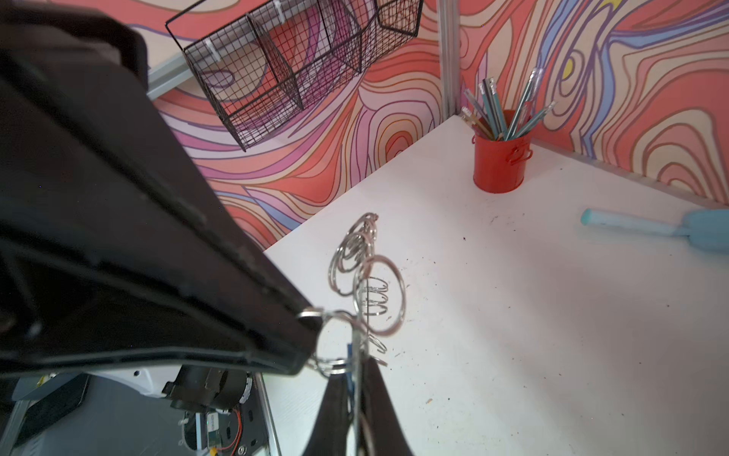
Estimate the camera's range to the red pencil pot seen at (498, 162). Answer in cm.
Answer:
about 46.4cm
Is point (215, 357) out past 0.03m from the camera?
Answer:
yes
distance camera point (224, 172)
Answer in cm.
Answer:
about 55.4cm
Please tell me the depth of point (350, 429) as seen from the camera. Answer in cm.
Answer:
about 7.2cm
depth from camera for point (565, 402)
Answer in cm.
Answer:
about 30.3cm
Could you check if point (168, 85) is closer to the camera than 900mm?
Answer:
yes
